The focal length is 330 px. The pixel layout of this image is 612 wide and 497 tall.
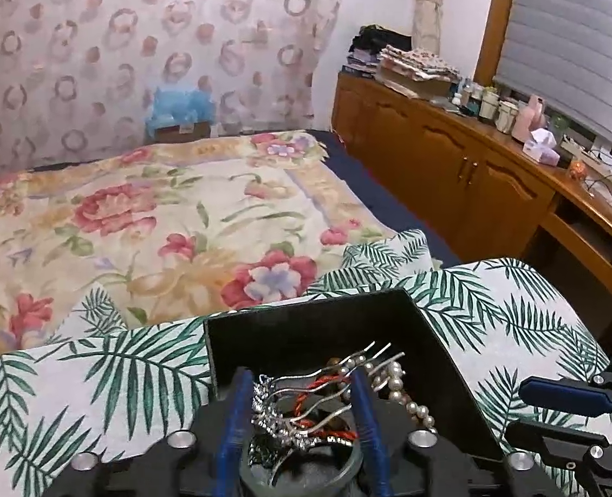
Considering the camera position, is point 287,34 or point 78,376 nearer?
point 78,376

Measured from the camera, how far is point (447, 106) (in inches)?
56.03

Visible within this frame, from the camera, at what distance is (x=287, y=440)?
0.494 ft

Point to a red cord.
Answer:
(299, 403)

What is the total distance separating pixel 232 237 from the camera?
779 millimetres

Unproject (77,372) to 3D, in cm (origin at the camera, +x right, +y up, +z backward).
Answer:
(-16.2, -8.1, -18.1)

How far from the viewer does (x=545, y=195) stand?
0.964 metres

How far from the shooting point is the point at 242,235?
31.19 inches

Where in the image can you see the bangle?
(304, 472)

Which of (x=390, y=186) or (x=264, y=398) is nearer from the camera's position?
(x=264, y=398)

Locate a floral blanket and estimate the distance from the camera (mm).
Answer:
(174, 228), 790 mm

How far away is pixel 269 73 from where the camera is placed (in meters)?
1.774

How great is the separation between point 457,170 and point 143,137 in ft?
5.419

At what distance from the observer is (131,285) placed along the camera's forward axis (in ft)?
1.976

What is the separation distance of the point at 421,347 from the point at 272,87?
6.416ft

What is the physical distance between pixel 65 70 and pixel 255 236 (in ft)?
5.073

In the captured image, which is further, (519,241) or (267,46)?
(267,46)

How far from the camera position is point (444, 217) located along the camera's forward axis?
4.727 feet

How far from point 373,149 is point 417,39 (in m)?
0.779

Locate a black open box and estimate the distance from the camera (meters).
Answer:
(417,337), 0.194 meters

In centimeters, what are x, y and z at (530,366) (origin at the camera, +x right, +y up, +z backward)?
(20.5, -9.9, -23.8)
